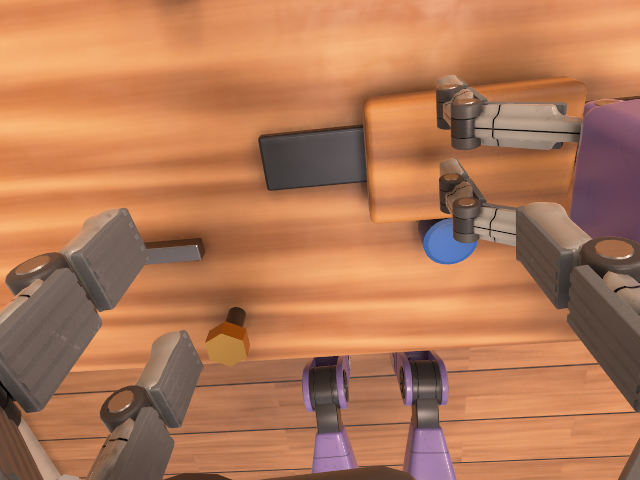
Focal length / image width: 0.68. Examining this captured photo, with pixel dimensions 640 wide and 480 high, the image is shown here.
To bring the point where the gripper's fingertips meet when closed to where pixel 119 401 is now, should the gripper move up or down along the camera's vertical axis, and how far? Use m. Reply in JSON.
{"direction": "down", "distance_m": 0.043}

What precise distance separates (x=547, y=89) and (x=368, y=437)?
1673mm

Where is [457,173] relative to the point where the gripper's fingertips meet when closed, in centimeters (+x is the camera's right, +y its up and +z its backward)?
(8.1, 5.1, -12.0)

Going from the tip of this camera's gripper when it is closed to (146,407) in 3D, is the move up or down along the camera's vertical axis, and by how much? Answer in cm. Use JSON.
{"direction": "down", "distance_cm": 4.4}

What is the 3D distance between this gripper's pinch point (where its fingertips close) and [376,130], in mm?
201

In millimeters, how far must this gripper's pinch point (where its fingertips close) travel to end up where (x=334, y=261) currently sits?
290

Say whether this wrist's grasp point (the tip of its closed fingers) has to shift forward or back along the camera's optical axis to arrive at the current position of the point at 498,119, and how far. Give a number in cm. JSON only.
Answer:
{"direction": "forward", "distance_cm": 4.7}

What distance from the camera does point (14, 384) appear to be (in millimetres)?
93

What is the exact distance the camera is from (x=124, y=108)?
37.4cm

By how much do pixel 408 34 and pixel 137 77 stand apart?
8.73 inches

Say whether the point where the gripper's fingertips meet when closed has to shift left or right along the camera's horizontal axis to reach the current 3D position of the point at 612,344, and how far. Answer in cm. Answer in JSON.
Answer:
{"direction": "right", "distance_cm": 6.1}

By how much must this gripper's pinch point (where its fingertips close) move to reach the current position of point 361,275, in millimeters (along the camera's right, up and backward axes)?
(38, -27, -297)

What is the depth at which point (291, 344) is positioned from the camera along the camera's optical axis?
0.501 m

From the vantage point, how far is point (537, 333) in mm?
482

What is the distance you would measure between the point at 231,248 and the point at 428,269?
20.0 centimetres

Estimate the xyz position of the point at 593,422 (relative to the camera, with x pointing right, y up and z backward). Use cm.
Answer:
(103.0, -68.7, -164.8)

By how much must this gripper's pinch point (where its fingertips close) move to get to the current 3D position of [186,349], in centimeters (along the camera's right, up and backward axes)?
(-5.6, -3.2, -1.3)

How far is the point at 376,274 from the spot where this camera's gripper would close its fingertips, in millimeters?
302

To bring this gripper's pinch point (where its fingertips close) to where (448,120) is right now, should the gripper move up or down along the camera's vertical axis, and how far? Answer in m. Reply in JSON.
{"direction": "up", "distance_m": 0.073}

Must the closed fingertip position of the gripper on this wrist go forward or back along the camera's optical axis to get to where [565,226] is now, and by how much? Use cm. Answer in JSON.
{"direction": "back", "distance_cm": 2.7}
